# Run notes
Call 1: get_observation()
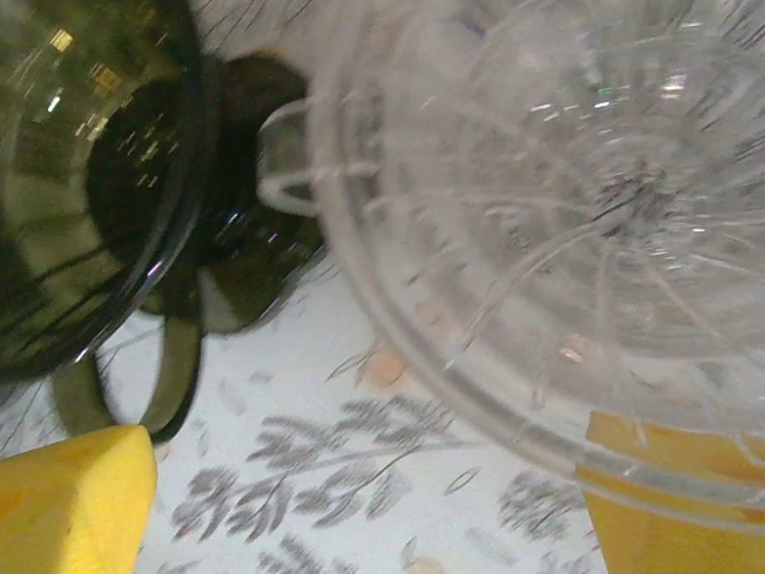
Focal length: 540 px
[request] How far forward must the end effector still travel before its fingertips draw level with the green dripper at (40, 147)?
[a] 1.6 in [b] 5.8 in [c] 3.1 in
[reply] [c]
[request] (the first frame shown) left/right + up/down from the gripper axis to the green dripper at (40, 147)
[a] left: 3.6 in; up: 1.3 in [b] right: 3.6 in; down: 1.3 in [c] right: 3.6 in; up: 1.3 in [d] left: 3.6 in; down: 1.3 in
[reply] [a]
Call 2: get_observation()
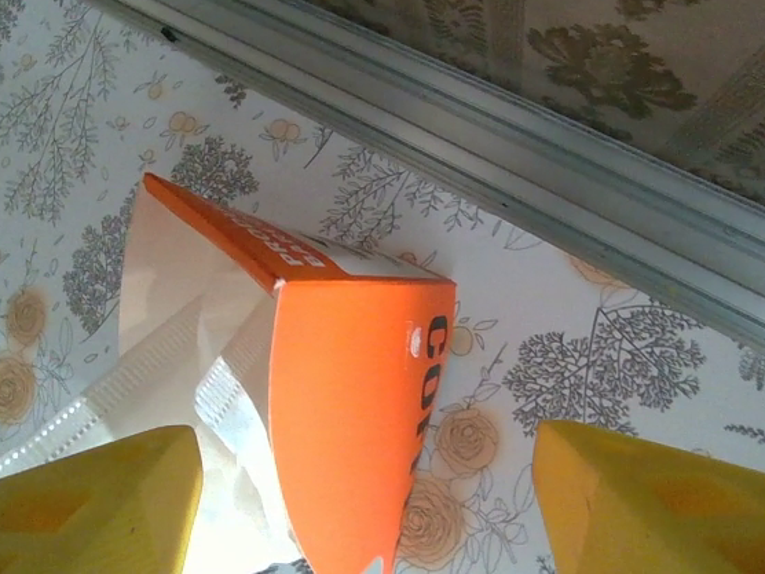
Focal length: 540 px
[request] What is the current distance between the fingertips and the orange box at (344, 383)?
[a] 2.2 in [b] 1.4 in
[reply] [a]
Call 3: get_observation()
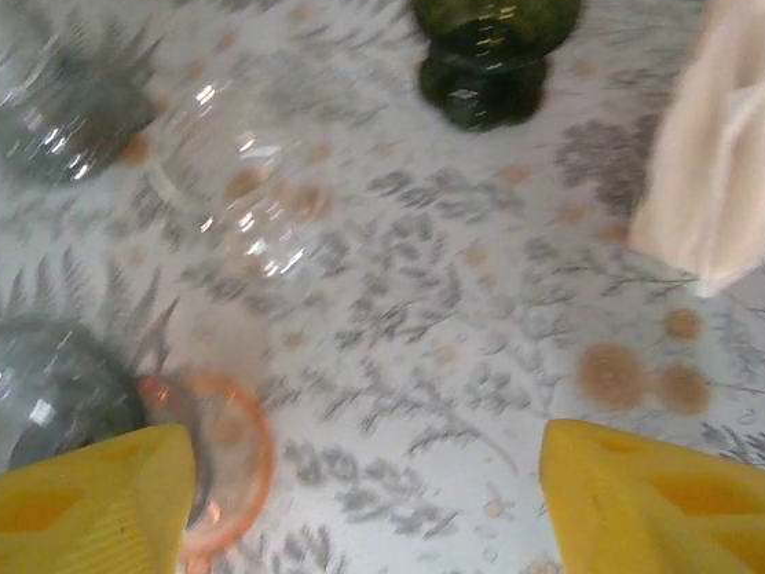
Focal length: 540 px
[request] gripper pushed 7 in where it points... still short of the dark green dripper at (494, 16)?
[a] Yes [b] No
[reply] [a]
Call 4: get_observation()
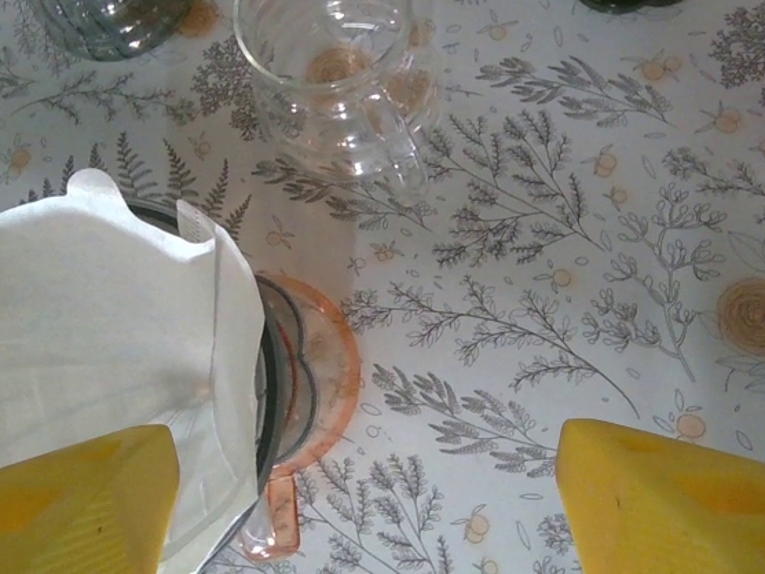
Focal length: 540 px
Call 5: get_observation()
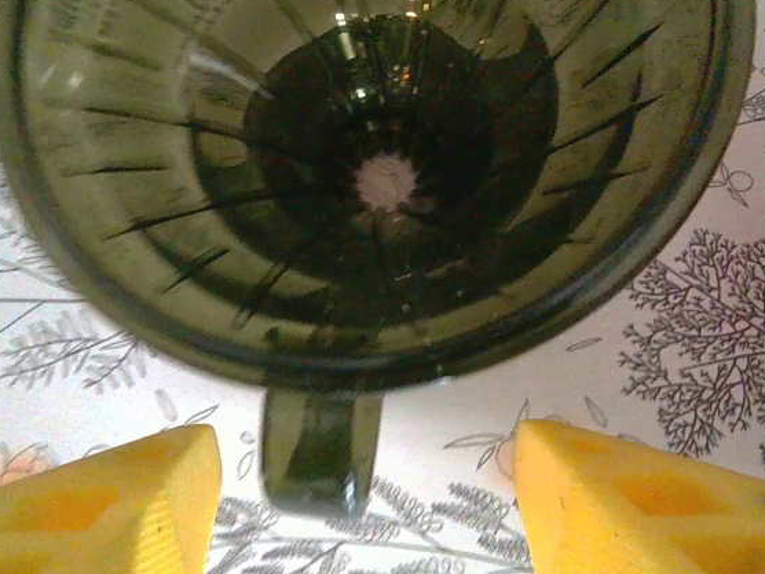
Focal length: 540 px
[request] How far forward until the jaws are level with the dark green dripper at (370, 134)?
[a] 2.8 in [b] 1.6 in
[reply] [a]
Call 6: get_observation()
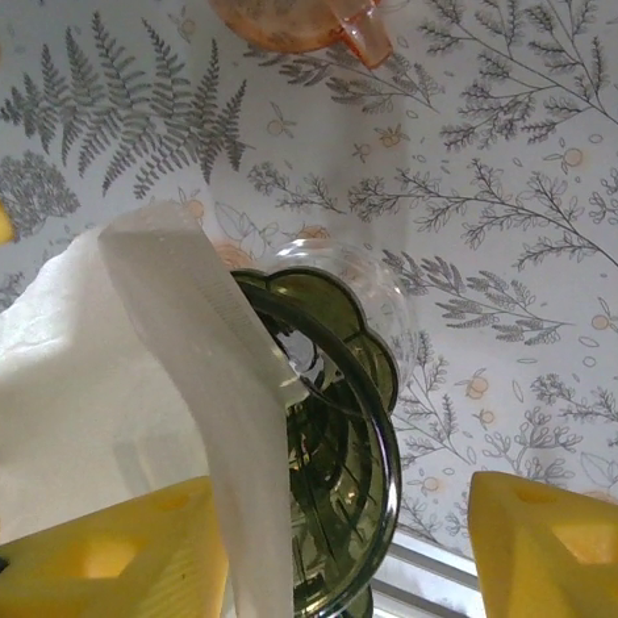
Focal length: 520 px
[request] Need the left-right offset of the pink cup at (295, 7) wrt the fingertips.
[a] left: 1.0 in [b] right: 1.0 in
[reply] [a]
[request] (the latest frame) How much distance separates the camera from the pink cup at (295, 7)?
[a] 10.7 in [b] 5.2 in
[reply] [a]
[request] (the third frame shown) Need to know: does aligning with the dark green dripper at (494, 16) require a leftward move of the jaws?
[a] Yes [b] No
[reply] [b]
